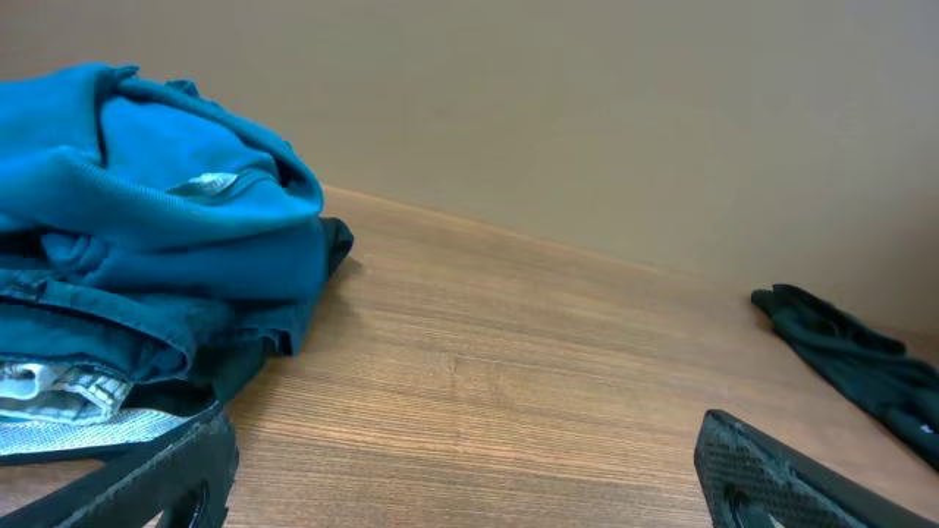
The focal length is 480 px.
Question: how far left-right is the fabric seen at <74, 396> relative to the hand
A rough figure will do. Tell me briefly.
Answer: For the fabric seen at <74, 396>: 18 cm to the left.

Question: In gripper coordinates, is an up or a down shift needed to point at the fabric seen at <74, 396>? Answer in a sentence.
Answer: In gripper coordinates, pointing straight at the fabric seen at <74, 396> requires the gripper to move down.

